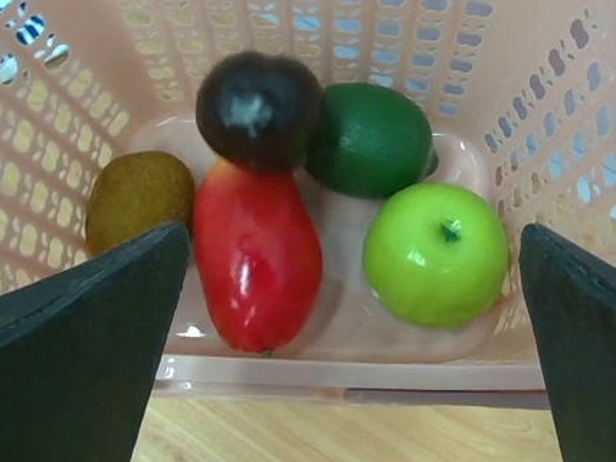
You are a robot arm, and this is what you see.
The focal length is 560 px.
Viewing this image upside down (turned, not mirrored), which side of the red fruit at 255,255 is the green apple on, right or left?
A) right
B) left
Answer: B
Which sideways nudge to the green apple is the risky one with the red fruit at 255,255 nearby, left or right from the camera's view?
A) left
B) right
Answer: A
